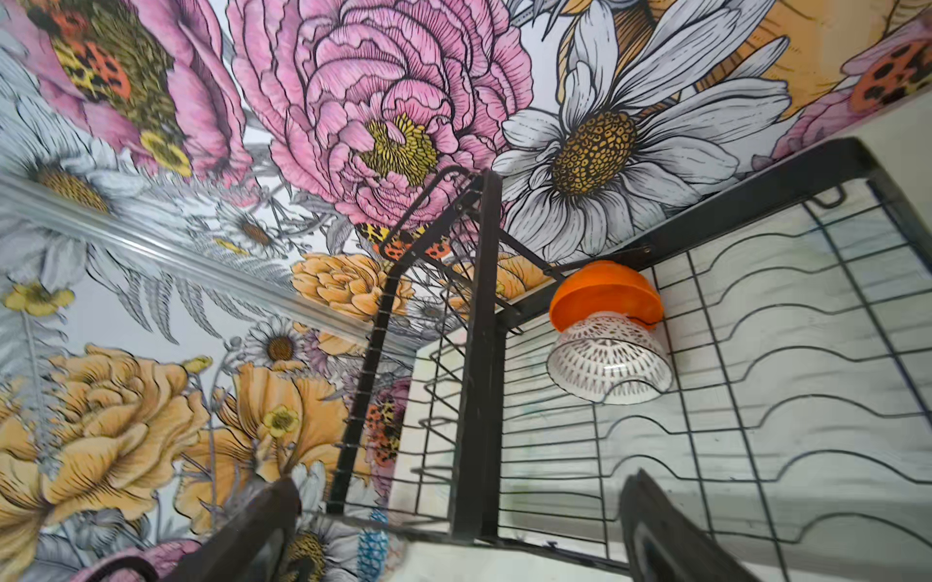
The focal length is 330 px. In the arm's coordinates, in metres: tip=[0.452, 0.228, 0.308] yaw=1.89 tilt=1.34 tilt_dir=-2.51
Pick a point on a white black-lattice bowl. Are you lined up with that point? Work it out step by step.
White black-lattice bowl: pixel (607, 362)
Where the gripper would land if lowered vertically: (785, 557)
Offset right in the picture ~ -0.067 m
Offset up in the picture ~ 0.175 m
Picture right, in the arm's axes = (cos(yaw), sin(yaw)) = (cos(1.89), sin(1.89)) = (-0.314, 0.949)
Picture up, in the arm's axes = (-sin(yaw), cos(yaw)) = (-0.949, -0.314)
Move = offset right * picture right + offset up * picture up = -0.067 * (-0.314, 0.949) + 0.175 * (-0.949, -0.314) = (-0.145, -0.119) m
Goal = tip + move = (0.452, 0.228) + (-0.145, -0.119) = (0.307, 0.109) m
Length of the move = sqrt((-0.145)**2 + (-0.119)**2) = 0.188 m
Lined up (within 0.02 m)? 0.188 >= 0.02, so no
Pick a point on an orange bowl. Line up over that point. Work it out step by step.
Orange bowl: pixel (607, 285)
Where the gripper would land if lowered vertically: (785, 557)
Offset right in the picture ~ -0.015 m
Offset up in the picture ~ 0.216 m
Picture right, in the arm's axes = (cos(yaw), sin(yaw)) = (cos(1.89), sin(1.89)) = (-0.314, 0.949)
Picture up, in the arm's axes = (-sin(yaw), cos(yaw)) = (-0.949, -0.314)
Move = offset right * picture right + offset up * picture up = -0.015 * (-0.314, 0.949) + 0.216 * (-0.949, -0.314) = (-0.200, -0.082) m
Goal = tip + move = (0.452, 0.228) + (-0.200, -0.082) = (0.252, 0.146) m
Length of the move = sqrt((-0.200)**2 + (-0.082)**2) = 0.216 m
Lined up to begin with (within 0.02 m)? 0.216 >= 0.02, so no
